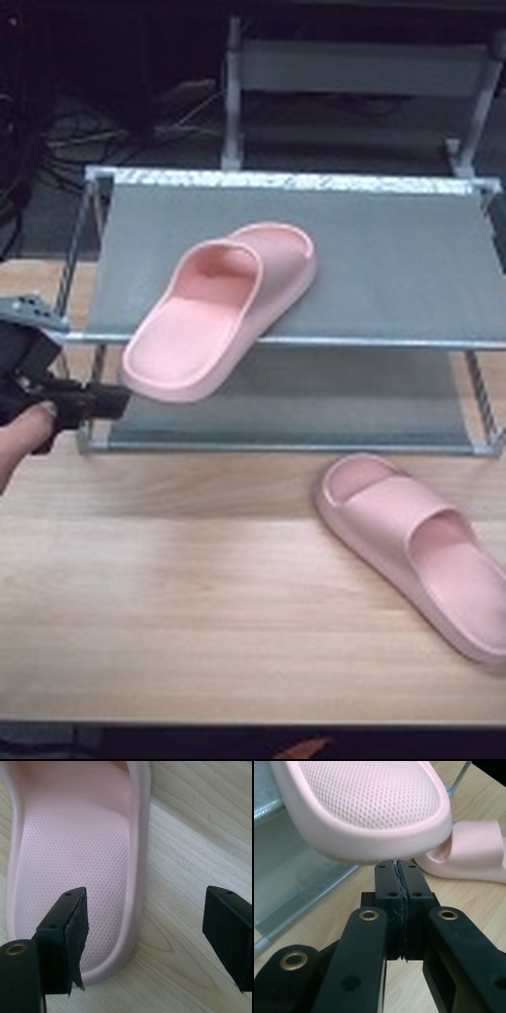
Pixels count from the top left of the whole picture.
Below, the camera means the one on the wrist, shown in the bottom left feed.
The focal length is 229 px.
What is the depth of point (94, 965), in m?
0.13
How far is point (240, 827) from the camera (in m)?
0.18
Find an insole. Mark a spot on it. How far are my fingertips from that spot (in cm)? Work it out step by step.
Where the fingertips would meet: at (145, 900), depth ≈ 11.2 cm
Insole: at (73, 855), depth ≈ 14.5 cm
Ahead = object depth − fingertip depth = 14.5 − 11.2 = 3.3 cm
Right of the fingertips ≈ -4.3 cm
Down from the fingertips ≈ -2.6 cm
Straight-line distance = √(ahead² + right² + down²) = √(3.3² + (-4.3)² + (-2.6)²) = 6.0 cm
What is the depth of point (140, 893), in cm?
15.0
